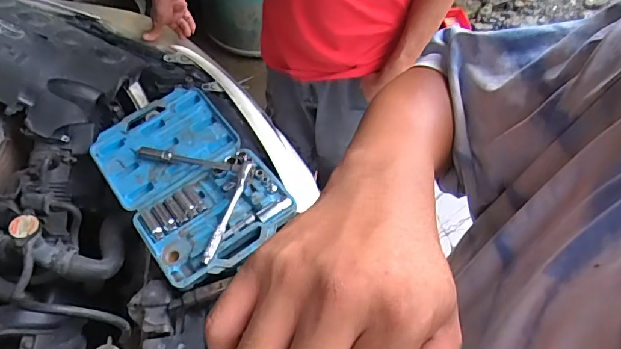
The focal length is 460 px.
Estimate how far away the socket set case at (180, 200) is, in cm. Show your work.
Edges: (144, 107), (242, 260)
Actual span ~ 33.3 cm
Span in pixels = sqrt((242 - 144)**2 + (260 - 107)**2) = 182 px
Distance from the camera = focal length * actual span / span in pixels = 460 * 33.3 / 182 = 84.2 cm
